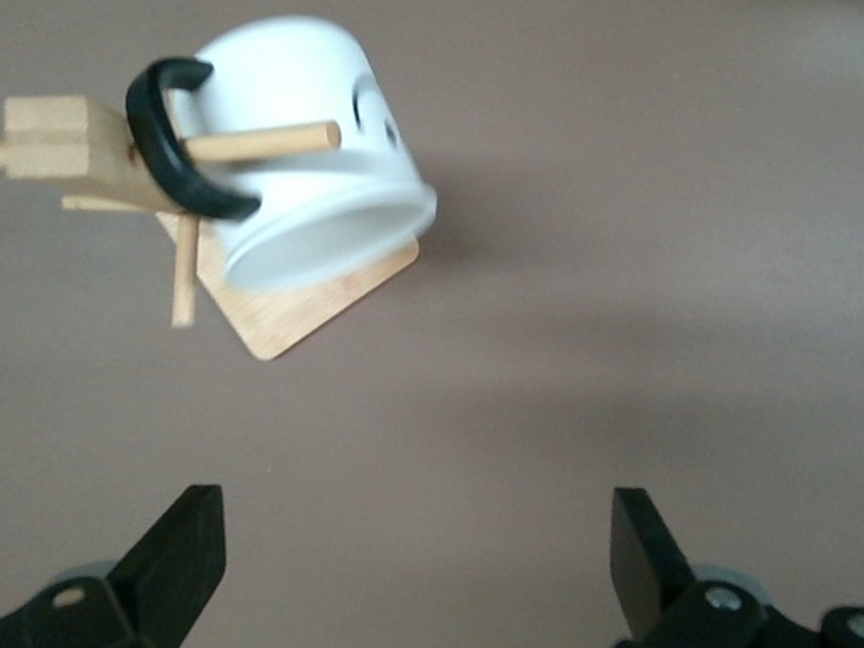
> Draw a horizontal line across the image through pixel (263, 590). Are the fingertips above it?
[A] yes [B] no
A
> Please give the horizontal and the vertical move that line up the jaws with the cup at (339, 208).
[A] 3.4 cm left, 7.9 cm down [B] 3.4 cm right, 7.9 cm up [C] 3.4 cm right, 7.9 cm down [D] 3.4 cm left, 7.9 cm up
D
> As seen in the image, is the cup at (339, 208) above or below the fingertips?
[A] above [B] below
A
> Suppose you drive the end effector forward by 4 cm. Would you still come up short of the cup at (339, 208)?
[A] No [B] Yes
B
